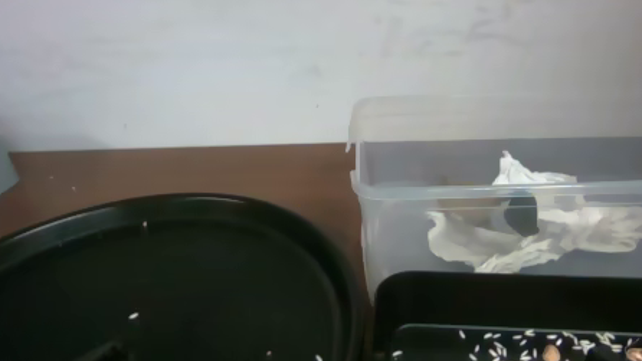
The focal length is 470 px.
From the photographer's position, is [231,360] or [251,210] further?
[251,210]

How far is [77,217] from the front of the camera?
0.463 metres

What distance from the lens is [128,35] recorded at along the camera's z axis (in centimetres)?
59.6

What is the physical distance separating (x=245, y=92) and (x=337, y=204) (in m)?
0.220

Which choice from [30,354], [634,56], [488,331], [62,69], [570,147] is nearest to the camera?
[488,331]

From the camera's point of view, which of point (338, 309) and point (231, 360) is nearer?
point (231, 360)

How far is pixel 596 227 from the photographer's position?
0.938ft

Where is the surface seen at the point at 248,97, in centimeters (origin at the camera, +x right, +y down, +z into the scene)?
(-9.2, -10.7, 61.6)

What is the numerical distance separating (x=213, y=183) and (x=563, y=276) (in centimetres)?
39.0

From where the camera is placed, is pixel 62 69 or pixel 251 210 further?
pixel 62 69

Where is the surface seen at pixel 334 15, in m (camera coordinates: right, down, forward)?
(0.017, -0.194, 0.556)

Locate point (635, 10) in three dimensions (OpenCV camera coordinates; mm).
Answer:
(360, -195, 513)

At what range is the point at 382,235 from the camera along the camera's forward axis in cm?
30.2

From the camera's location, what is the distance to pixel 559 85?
0.564 m

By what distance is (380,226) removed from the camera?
0.298m

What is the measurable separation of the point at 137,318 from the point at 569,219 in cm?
31.3

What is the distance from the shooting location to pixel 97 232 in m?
0.467

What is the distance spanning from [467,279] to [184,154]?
443 mm

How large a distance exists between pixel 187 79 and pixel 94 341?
367 millimetres

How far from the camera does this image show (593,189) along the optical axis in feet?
0.887

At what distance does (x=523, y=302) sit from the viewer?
0.989 ft

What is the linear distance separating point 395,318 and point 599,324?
138 mm

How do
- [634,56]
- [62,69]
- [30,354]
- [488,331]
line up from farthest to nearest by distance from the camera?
1. [62,69]
2. [634,56]
3. [30,354]
4. [488,331]
